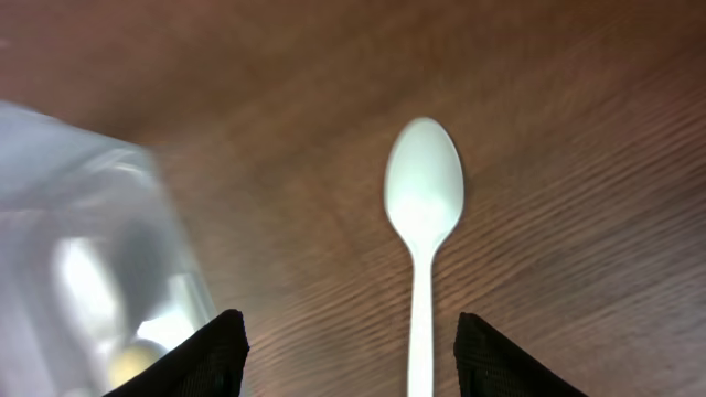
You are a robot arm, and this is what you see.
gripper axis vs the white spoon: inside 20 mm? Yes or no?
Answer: No
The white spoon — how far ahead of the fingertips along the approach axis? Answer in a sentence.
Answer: In the gripper's forward direction, the gap from the tips to the white spoon measures 86 mm.
